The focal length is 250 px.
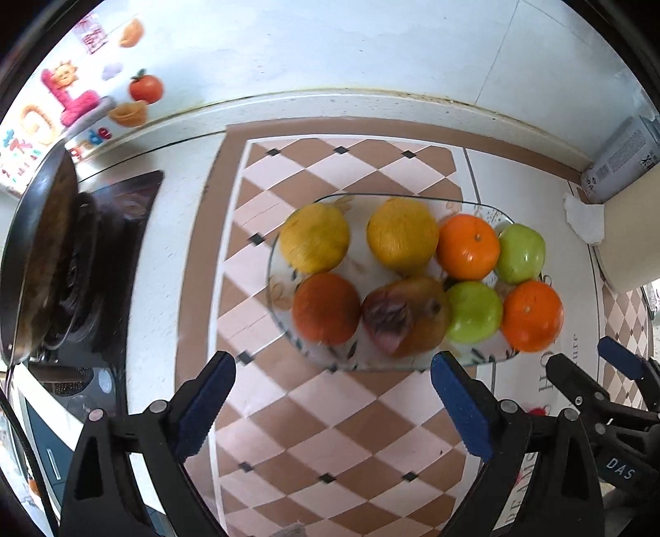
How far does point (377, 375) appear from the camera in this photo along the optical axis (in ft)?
0.71

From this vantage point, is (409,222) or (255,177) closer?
(409,222)

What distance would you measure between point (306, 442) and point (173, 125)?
1.445 ft

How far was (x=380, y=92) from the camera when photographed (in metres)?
0.24

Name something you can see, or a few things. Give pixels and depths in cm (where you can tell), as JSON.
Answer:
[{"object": "brownish apple", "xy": [406, 316], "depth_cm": 15.6}, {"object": "dark pan", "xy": [37, 264]}, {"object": "glass plate", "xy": [274, 264]}]

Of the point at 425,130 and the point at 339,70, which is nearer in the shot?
the point at 339,70

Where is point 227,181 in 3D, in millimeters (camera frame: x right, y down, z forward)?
(-127, -120, 271)

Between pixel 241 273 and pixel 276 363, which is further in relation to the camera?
pixel 241 273

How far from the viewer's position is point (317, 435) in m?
0.20

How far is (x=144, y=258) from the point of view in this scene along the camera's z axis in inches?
9.99

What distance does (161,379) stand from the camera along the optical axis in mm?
219

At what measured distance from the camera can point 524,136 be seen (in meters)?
0.25

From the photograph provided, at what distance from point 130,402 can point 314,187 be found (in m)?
0.35

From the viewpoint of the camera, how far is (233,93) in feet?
0.80

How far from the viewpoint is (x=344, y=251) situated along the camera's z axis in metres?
0.19

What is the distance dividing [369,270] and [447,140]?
0.722ft

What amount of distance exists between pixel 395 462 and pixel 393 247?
20.1 cm

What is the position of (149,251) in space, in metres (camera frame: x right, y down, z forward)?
(-0.228, -0.037, 0.255)
